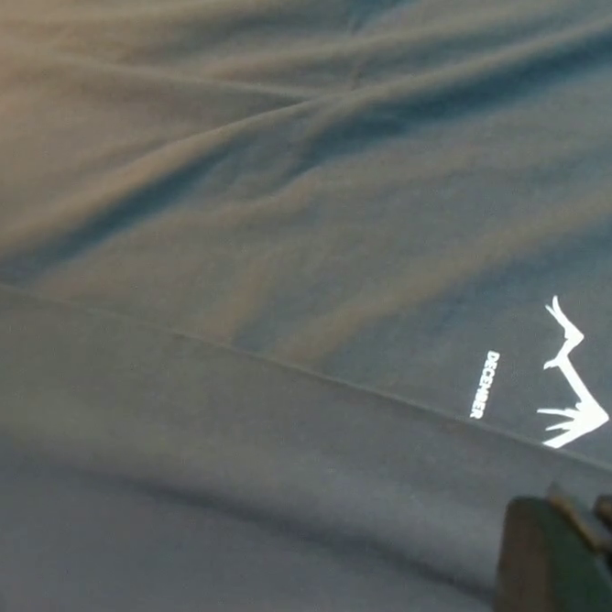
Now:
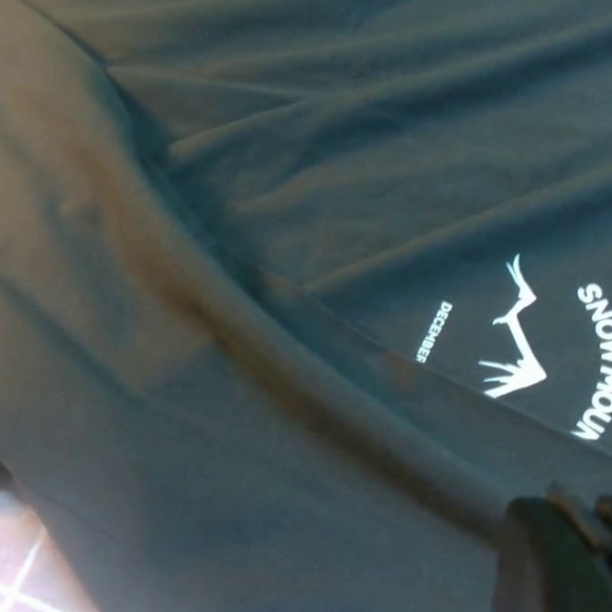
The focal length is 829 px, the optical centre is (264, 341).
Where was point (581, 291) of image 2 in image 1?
out of view
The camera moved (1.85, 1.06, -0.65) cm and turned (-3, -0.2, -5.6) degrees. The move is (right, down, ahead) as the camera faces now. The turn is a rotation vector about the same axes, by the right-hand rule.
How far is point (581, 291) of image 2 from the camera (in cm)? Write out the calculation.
Match in image 1: out of view, so can't triangulate
Depth ≈ 33.3 cm
